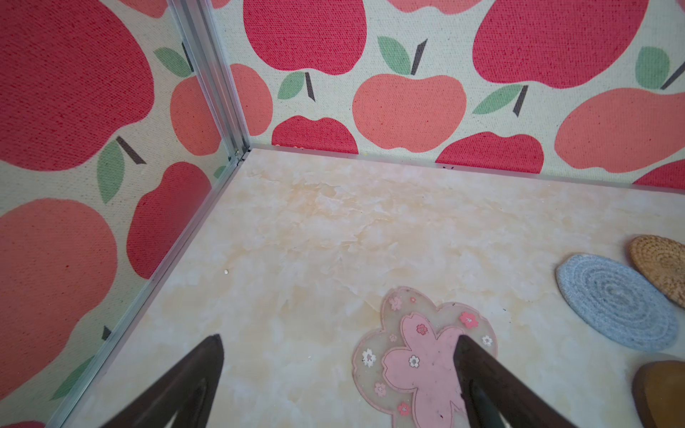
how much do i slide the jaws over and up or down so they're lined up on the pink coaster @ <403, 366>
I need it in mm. Just 65 mm to the right and 149 mm down.
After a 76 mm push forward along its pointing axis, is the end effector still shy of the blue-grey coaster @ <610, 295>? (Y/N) Y
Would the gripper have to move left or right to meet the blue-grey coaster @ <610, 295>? I'm going with right.
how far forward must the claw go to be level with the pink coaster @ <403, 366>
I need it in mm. 84 mm along the approach axis.
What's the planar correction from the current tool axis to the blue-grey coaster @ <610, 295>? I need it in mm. The sideways and vertical offset from the gripper's axis to the blue-grey coaster @ <610, 295> is 314 mm to the right and 118 mm down.
